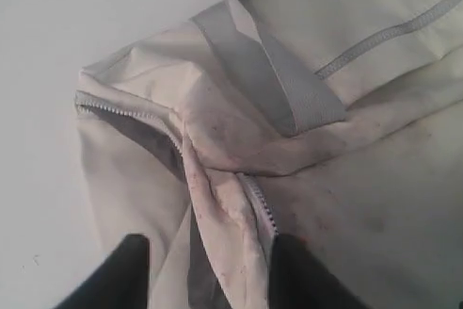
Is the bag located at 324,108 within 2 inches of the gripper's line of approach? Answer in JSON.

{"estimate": false}

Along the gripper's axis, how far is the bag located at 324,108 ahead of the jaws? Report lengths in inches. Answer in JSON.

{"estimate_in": 8.2}

